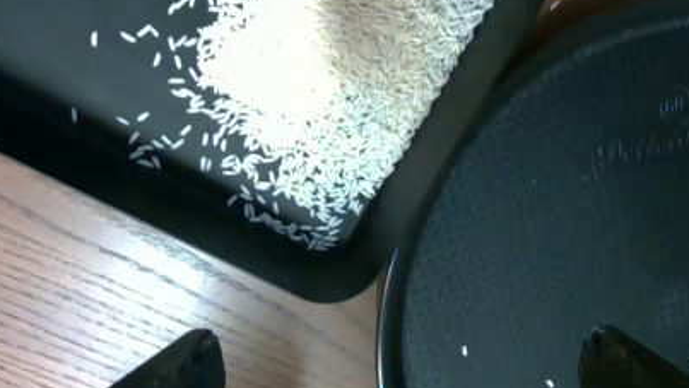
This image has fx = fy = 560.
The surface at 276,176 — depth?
About 271 mm from the camera.
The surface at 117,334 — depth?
About 285 mm from the camera.
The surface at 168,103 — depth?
About 259 mm from the camera.
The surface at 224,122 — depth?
About 263 mm from the camera.
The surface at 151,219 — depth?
About 241 mm from the camera.
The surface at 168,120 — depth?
About 261 mm from the camera.
